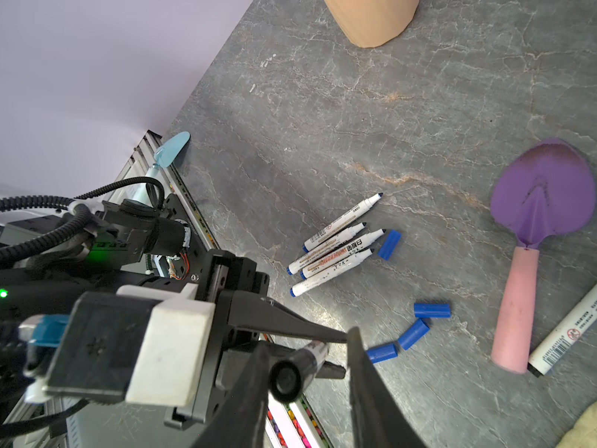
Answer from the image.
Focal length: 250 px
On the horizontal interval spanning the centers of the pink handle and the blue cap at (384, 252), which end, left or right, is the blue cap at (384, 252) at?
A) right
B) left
B
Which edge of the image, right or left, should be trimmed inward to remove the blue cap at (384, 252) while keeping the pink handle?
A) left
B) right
A
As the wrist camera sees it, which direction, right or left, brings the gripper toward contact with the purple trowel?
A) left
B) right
B
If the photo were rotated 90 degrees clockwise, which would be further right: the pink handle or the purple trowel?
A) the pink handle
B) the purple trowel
B
